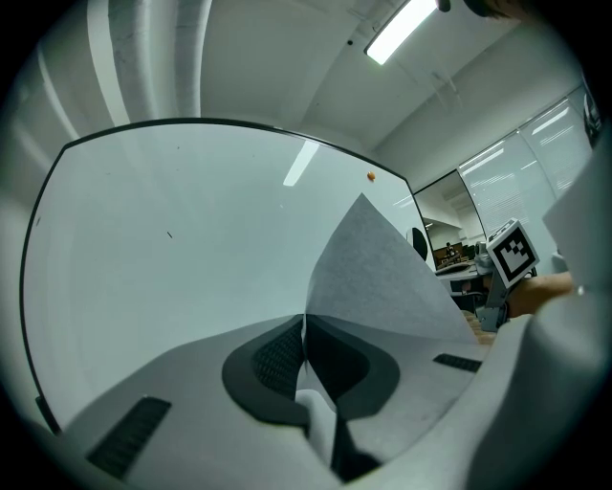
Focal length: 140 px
- depth from camera for the surface at [271, 217]
Reply in plain English.
- The depth of the surface at [271, 217] is 22.0 cm.
- For the log: distance between the surface at [228, 123] and the surface at [313, 182]? Reply in plain English.
- The distance from the surface at [228, 123] to the surface at [313, 182] is 23.1 cm.
- What's the camera depth reading for the surface at [228, 123]? Reply in plain English.
- The distance from the camera to the surface at [228, 123] is 23.4 cm.
- The surface at [291, 228] and the surface at [271, 217]: distance? Reply in plain English.
- The estimated distance from the surface at [271, 217] to the surface at [291, 228] is 3.6 cm.
- Is the distance from the camera to the surface at [420, 250] greater than the distance to the surface at [313, 182]? (yes/no)
- yes
- I want to know how far the surface at [305, 204] is from the camera. Reply in plain English.
- The estimated depth of the surface at [305, 204] from the camera is 25.7 cm.
- Given 10 cm, is the surface at [291, 228] nearer the camera than that? (yes/no)
- no
- depth of the surface at [260, 226]
Reply in plain English.
- The image puts the surface at [260, 226] at a depth of 20.9 cm.
